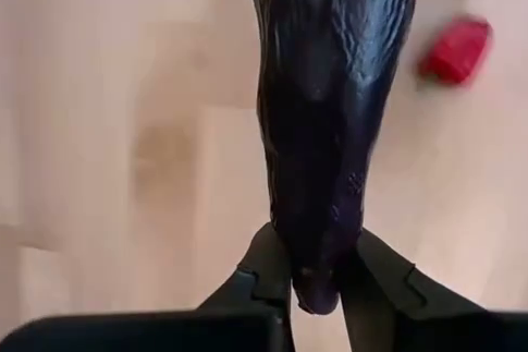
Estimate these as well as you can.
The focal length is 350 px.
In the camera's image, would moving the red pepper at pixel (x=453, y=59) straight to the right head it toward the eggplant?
no
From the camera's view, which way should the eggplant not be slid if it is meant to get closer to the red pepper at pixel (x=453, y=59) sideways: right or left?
left
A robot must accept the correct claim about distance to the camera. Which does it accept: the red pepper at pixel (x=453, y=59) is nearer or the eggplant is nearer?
the eggplant is nearer
